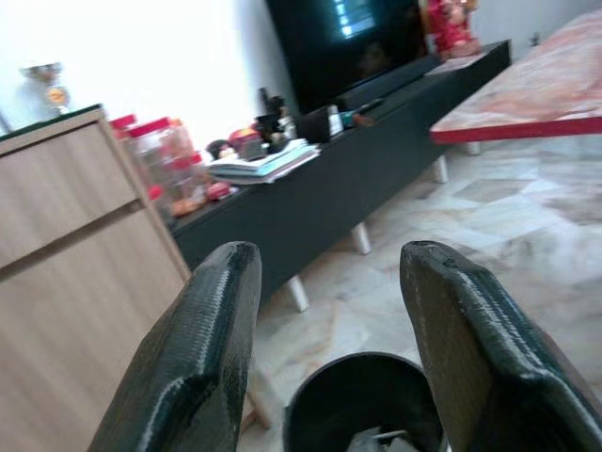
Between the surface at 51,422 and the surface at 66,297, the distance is 22.4 centimeters.
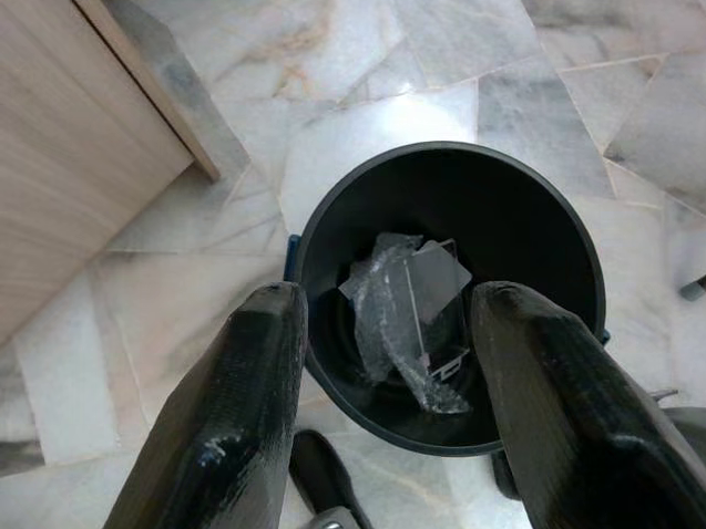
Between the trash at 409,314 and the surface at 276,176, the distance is 31.4 centimeters.
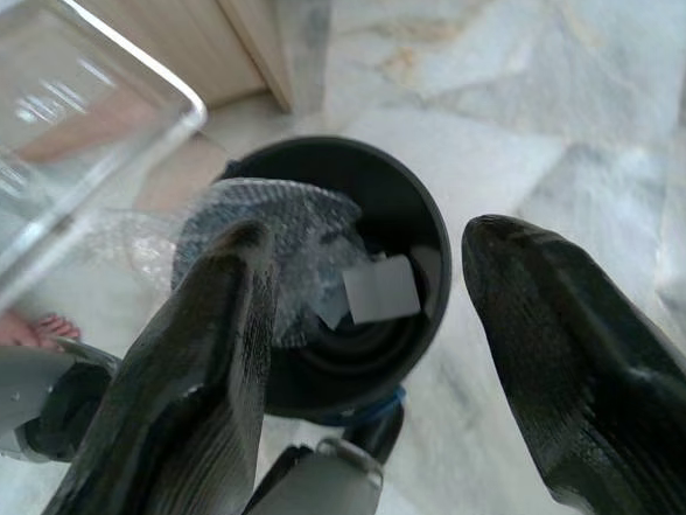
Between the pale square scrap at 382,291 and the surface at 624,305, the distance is 58.1 centimeters.
